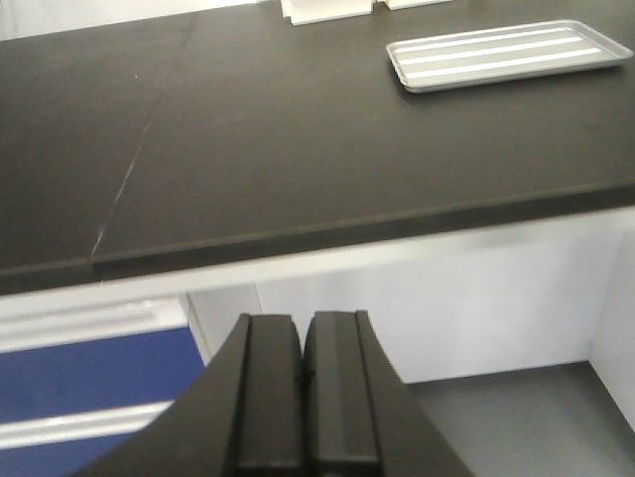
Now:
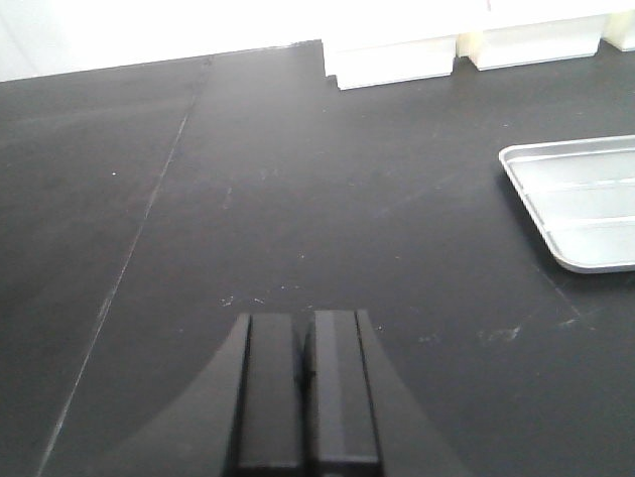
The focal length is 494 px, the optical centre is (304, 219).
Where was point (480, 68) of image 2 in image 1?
[391, 8]
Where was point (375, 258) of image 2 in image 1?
[305, 99]
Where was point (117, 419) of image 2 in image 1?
[158, 164]
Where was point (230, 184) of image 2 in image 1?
[216, 76]
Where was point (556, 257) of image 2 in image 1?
[404, 85]
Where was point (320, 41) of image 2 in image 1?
out of view
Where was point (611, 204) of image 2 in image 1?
[445, 65]
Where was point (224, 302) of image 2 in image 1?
[215, 122]
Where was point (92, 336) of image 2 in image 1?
[137, 140]
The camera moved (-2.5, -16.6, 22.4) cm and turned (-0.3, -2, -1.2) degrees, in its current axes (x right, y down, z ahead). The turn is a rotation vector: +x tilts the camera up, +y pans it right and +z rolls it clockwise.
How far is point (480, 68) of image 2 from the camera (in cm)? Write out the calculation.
Match in image 1: (391, 8)
Lens distortion: small
Without the rotation = (391, 8) rotated by (0.3, 2, 1.2) degrees = (414, 6)
Parallax in x = 414 - 480 = -66 px
Pixels from centre = 414 - 304 = 110 px
Depth = (focal length · move right - pixels from centre · move ahead) / parallax = (494 · (-2.5) - 110 · 22.4) / (-66) = (-1235 - 2464) / (-66) = -3699 / (-66) = 56.0 cm
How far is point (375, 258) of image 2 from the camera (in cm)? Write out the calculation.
Match in image 1: (305, 99)
Lens distortion: small
Without the rotation = (305, 99) rotated by (0.3, 2, 1.2) degrees = (325, 96)
Parallax in y = 96 - 258 = -162 px
Pixels from centre = 96 - 219 = -123 px
Depth = (focal length · move down - pixels from centre · move ahead) / parallax = (494 · (-16.6) - (-123) · 22.4) / (-162) = (-8200.4 - (-2755.2)) / (-162) = -5445.2 / (-162) = 33.6 cm
